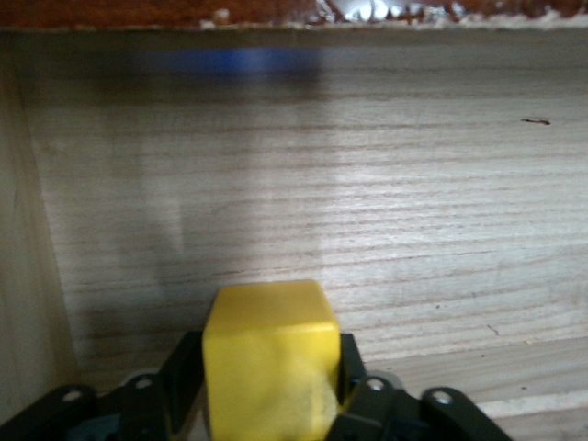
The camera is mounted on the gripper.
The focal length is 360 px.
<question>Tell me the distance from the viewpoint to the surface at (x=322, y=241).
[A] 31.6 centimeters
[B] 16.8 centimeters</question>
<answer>B</answer>
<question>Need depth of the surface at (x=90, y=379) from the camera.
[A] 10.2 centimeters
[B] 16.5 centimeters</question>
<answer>B</answer>
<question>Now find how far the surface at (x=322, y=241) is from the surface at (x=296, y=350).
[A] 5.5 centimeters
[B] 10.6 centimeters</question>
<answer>A</answer>
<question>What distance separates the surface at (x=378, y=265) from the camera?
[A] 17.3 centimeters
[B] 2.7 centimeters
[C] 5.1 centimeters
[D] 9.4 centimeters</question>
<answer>A</answer>
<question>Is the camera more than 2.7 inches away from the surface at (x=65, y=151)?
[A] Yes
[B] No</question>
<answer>A</answer>
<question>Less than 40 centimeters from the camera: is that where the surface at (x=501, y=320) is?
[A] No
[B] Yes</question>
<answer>B</answer>
